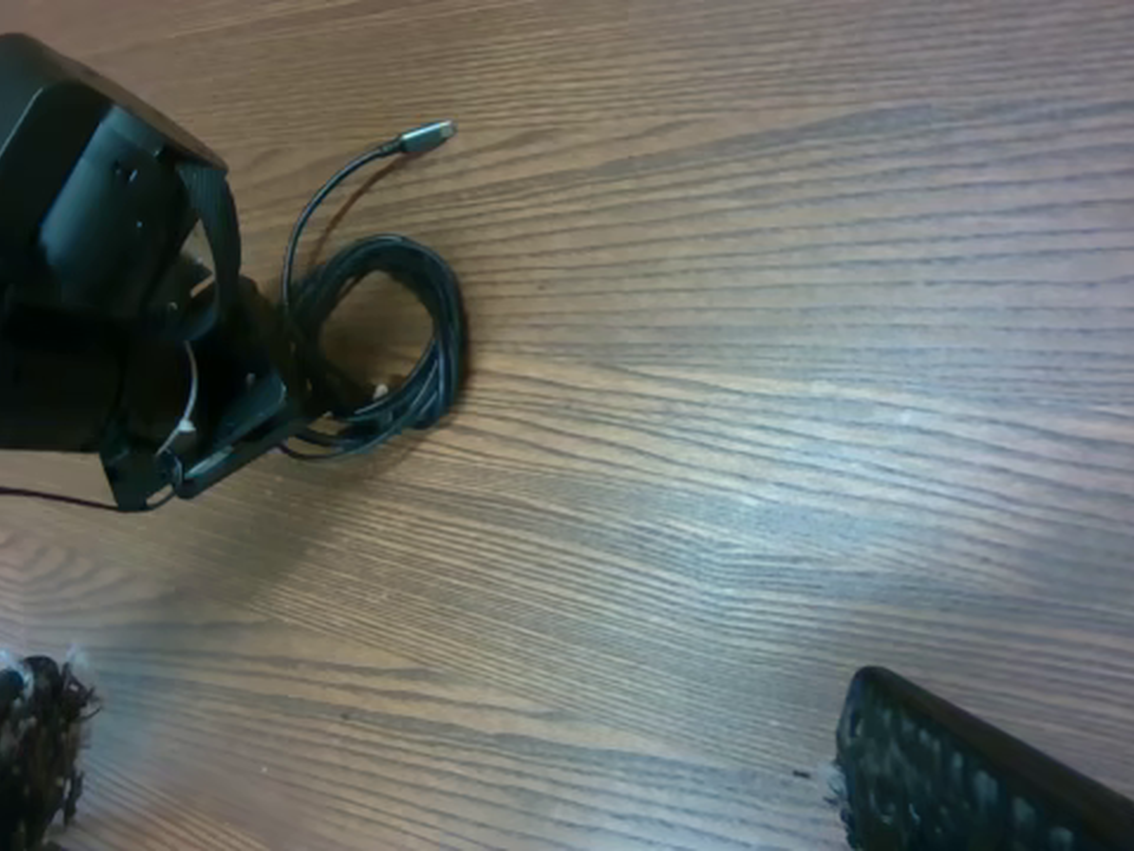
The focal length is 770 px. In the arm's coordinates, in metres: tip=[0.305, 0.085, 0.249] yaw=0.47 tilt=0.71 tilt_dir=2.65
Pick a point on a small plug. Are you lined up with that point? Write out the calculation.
Small plug: at (426, 135)
Going straight down, the gripper lands at: (742, 581)
Offset right in the image ≈ -0.157 m
Offset up in the image ≈ 0.237 m
Image right, in the arm's axes = (cos(yaw), sin(yaw)) = (cos(0.47), sin(0.47)) = (0.892, 0.453)
Image up, in the arm's axes = (-sin(yaw), cos(yaw)) = (-0.453, 0.892)
Move = offset right * image right + offset up * image up = -0.157 * (0.892, 0.453) + 0.237 * (-0.453, 0.892) = (-0.247, 0.140) m
New position = tip + move = (0.305, 0.085) + (-0.247, 0.140) = (0.058, 0.225) m
Length of the move = sqrt((-0.247)^2 + 0.140^2) = 0.284 m
Lined up (within 0.02 m)? 0.284 >= 0.02, so no
